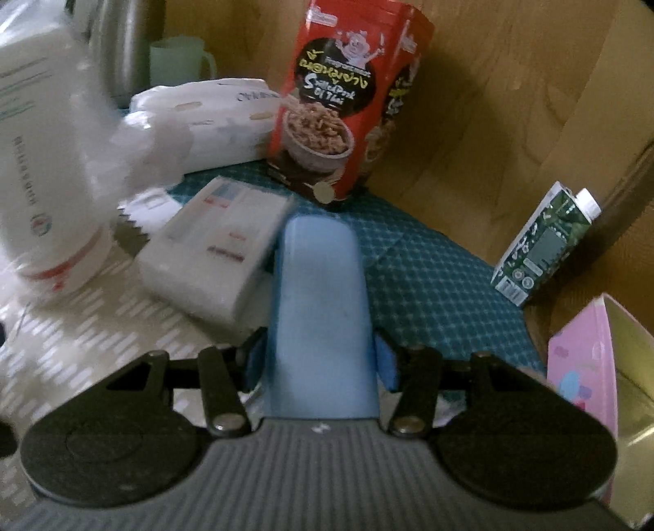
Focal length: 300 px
Under 56 centimeters from the camera, the spot at [195, 42]? Format: JSON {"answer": true}
Tell me the distance between the camera and the spot at [319, 148]. Report lengths in cm. Round it. Format: JSON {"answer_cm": 24}
In this picture, how far from the camera is the spot at [223, 109]? Report lengths in cm. Round it. Format: JSON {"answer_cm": 24}
How far away does the spot at [511, 61] sit from the point where this was shot? Report lengths in cm. Round it. Format: JSON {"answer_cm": 20}
